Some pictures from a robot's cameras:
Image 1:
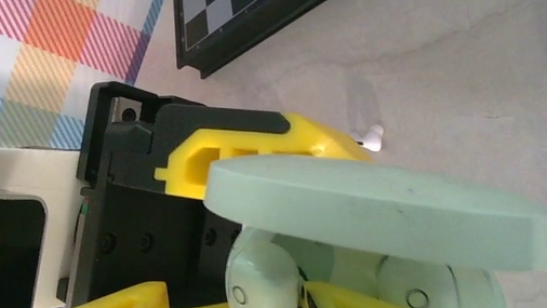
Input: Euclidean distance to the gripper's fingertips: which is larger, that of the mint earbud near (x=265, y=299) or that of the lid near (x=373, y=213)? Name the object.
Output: the lid
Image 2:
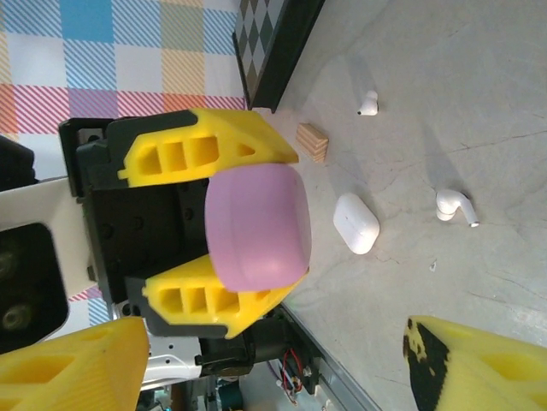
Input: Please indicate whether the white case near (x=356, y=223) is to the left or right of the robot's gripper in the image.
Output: right
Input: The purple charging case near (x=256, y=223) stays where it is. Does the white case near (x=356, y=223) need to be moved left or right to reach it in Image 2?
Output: left
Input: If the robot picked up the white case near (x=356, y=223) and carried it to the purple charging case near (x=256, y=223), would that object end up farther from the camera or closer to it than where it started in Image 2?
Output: closer
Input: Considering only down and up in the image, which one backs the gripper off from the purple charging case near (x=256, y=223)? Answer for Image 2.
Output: down
